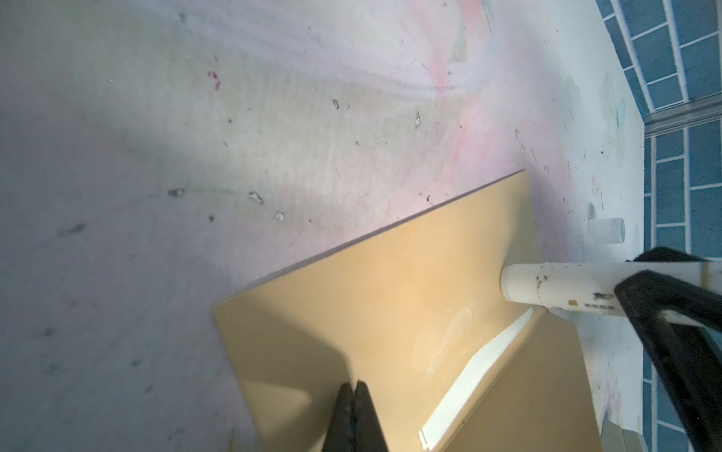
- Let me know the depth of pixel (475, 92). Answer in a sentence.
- The depth of pixel (475, 92) is 6.2 inches.
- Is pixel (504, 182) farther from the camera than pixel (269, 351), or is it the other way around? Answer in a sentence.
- Of pixel (504, 182) and pixel (269, 351), the more remote from the camera is pixel (504, 182).
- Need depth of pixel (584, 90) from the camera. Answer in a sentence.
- Pixel (584, 90) sits 11.0 inches from the camera.
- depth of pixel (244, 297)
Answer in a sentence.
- From where the picture was taken, pixel (244, 297) is about 3.1 inches away.
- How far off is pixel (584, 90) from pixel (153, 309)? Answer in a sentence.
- distance from pixel (153, 309) to pixel (584, 90) is roughly 16.4 inches
